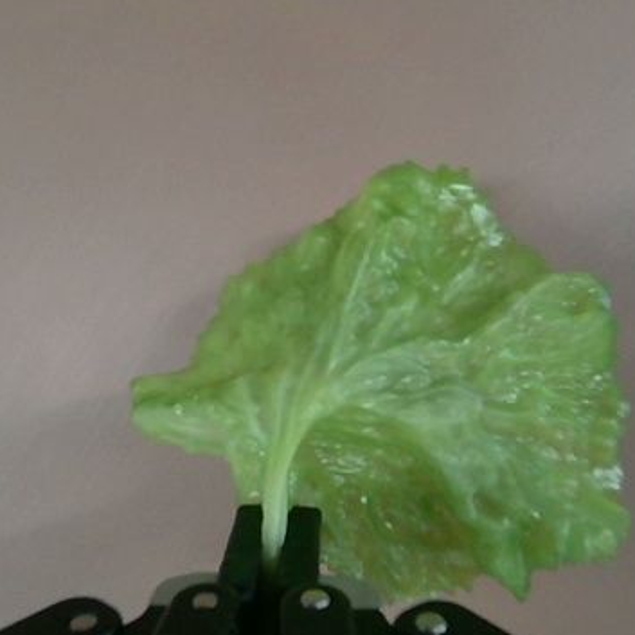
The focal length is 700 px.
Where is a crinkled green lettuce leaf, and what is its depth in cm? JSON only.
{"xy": [396, 375], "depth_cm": 15.6}
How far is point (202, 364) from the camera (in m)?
0.17
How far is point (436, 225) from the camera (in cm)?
16.7
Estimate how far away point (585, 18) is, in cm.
24.8
